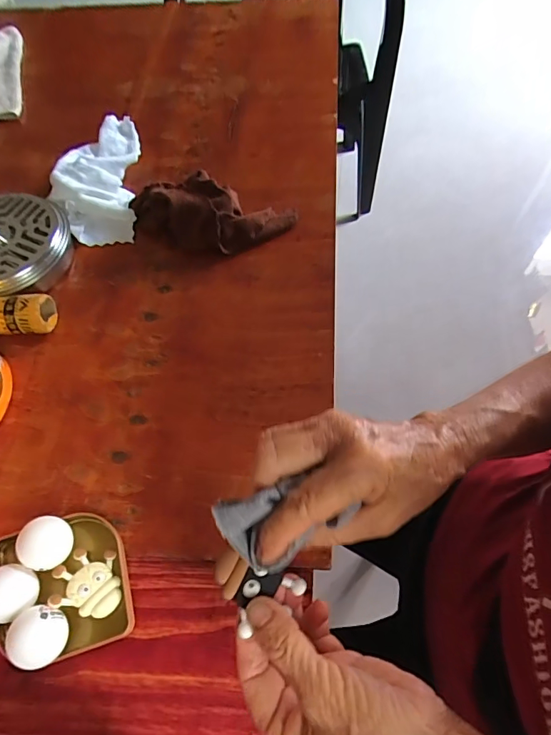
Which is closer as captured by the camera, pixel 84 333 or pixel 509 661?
pixel 509 661

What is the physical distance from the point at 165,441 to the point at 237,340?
12.2 cm

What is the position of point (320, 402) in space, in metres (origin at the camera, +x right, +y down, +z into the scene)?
(0.041, 0.033, 0.423)

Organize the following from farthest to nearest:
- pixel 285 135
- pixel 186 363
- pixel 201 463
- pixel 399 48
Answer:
1. pixel 399 48
2. pixel 285 135
3. pixel 186 363
4. pixel 201 463

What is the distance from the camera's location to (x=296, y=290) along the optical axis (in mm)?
479

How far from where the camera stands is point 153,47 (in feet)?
2.42

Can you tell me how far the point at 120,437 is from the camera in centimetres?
40.5

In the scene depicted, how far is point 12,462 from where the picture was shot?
0.40 metres

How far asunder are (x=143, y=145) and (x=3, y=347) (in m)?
0.33

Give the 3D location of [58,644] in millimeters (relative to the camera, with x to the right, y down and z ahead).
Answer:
(-153, 194, 311)

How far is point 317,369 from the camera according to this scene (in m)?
0.43

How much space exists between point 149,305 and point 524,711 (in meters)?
0.45

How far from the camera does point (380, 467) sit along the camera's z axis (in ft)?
0.76

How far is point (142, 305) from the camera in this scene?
47.9 centimetres

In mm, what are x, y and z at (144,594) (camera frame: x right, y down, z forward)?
(-102, 177, 347)

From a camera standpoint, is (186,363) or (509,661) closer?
(509,661)

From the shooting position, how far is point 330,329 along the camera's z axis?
0.45 m

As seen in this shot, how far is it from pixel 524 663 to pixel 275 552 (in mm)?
186

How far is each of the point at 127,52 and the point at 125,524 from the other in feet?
2.46

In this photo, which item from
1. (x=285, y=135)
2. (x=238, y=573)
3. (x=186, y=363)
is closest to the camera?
(x=238, y=573)

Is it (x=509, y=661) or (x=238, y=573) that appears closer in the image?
(x=238, y=573)

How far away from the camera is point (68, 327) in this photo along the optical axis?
473mm

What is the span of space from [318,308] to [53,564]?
32.5 centimetres
